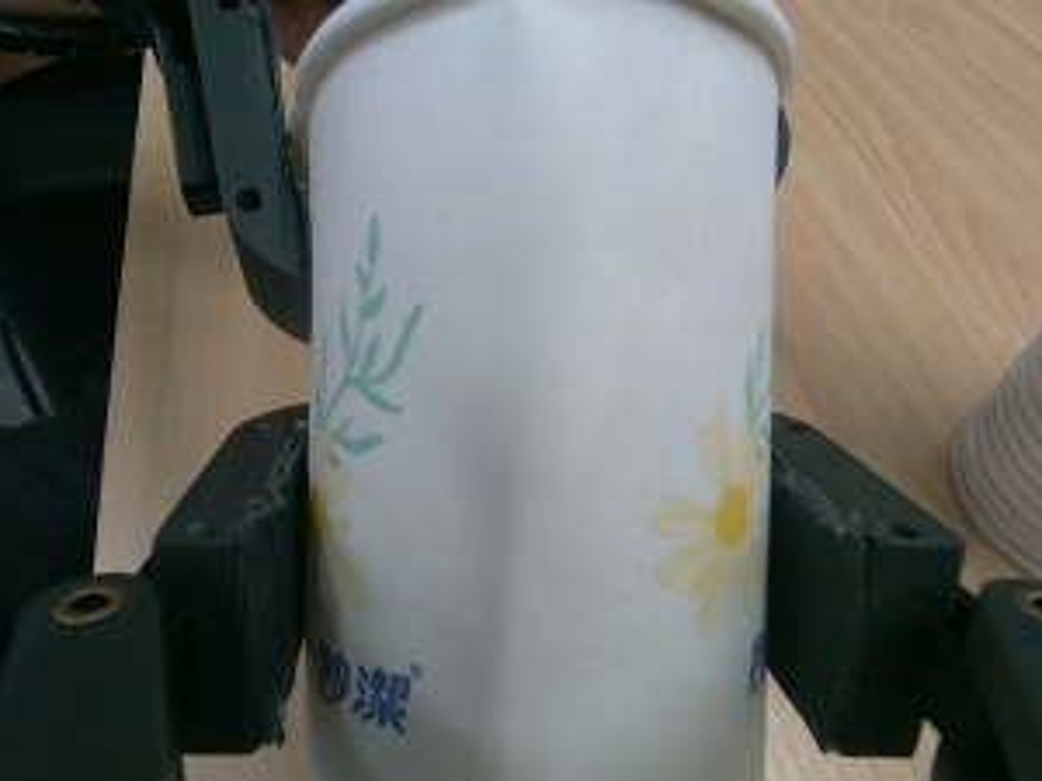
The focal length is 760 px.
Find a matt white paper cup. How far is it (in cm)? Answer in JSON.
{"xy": [536, 133], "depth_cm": 7.1}
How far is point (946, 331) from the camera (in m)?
0.262
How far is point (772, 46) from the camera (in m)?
0.083
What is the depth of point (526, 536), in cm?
7.2
